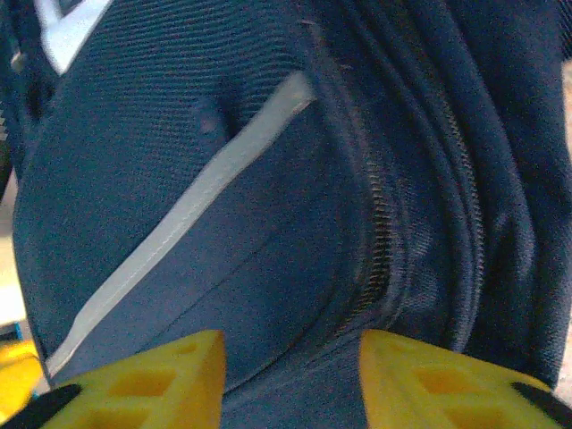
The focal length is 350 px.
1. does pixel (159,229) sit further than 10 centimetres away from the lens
Yes.
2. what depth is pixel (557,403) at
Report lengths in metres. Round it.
0.06 metres.
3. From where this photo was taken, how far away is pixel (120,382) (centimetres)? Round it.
7 centimetres.
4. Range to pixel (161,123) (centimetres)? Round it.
13 centimetres.
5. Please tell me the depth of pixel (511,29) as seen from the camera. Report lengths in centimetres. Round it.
8 centimetres.
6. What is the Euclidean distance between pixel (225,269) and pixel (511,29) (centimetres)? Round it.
10 centimetres.
